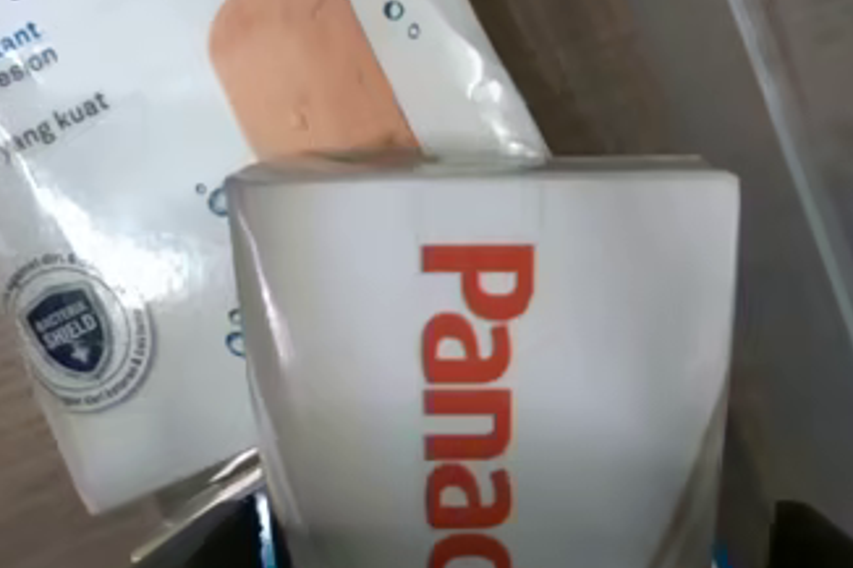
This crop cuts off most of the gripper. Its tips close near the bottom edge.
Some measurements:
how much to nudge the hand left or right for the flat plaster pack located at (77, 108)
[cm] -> Left 5.3 cm
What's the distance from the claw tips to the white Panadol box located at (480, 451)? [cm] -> 2.1 cm
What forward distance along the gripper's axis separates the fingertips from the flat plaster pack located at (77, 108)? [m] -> 0.029 m
